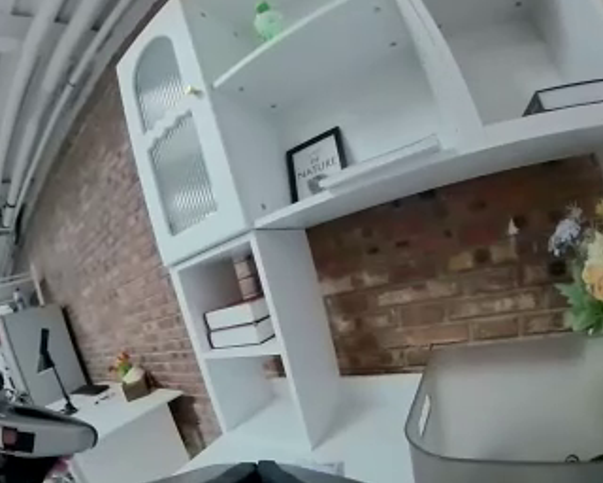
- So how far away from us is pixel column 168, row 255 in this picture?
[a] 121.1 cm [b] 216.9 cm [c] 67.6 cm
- [c] 67.6 cm
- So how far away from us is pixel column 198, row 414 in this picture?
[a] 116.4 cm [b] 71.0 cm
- [a] 116.4 cm
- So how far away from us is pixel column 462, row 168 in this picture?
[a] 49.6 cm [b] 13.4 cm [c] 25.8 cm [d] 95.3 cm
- [a] 49.6 cm
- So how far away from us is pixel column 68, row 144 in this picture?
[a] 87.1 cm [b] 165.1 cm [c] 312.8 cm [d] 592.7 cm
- [b] 165.1 cm
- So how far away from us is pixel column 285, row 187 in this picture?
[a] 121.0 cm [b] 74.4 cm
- [b] 74.4 cm
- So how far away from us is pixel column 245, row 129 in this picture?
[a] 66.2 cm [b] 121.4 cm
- [a] 66.2 cm
